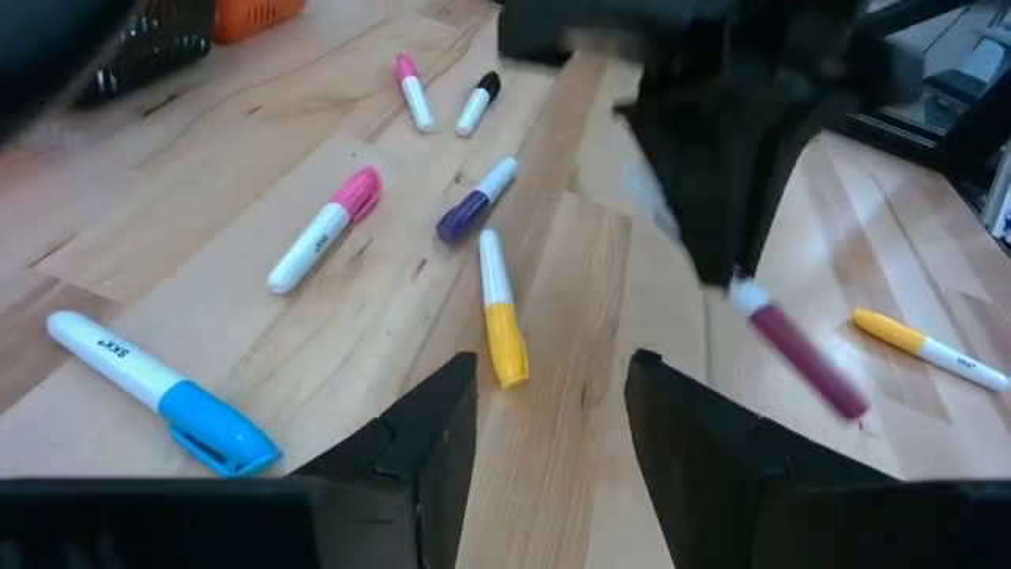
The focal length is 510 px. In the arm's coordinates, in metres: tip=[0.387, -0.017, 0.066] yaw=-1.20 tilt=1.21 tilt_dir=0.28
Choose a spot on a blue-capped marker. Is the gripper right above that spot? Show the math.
Blue-capped marker: at (462, 218)
Spot straight below the gripper: (486, 528)
Error right in the picture ≈ -0.021 m
Error up in the picture ≈ 0.136 m
Picture right, in the arm's axes = (cos(yaw), sin(yaw)) = (cos(-1.20), sin(-1.20)) = (0.362, -0.932)
Picture up, in the arm's axes = (-sin(yaw), cos(yaw)) = (0.932, 0.362)
Move = error right × picture right + error up × picture up = -0.021 × (0.362, -0.932) + 0.136 × (0.932, 0.362) = (0.119, 0.069) m
Target = tip + move = (0.387, -0.017) + (0.119, 0.069) = (0.506, 0.052) m
Length of the move = √(0.119² + 0.069²) = 0.138 m
Lined up (within 0.02 m)? 0.138 ≥ 0.02, so no
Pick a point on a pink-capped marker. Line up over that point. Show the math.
Pink-capped marker: at (413, 87)
Spot straight below the gripper: (486, 528)
Error right in the picture ≈ -0.064 m
Error up in the picture ≈ 0.259 m
Picture right, in the arm's axes = (cos(yaw), sin(yaw)) = (cos(-1.20), sin(-1.20)) = (0.362, -0.932)
Picture up, in the arm's axes = (-sin(yaw), cos(yaw)) = (0.932, 0.362)
Move = error right × picture right + error up × picture up = -0.064 × (0.362, -0.932) + 0.259 × (0.932, 0.362) = (0.218, 0.153) m
Target = tip + move = (0.387, -0.017) + (0.218, 0.153) = (0.605, 0.136) m
Length of the move = √(0.218² + 0.153²) = 0.266 m
Already lined up (within 0.02 m)? 0.266 ≥ 0.02, so no
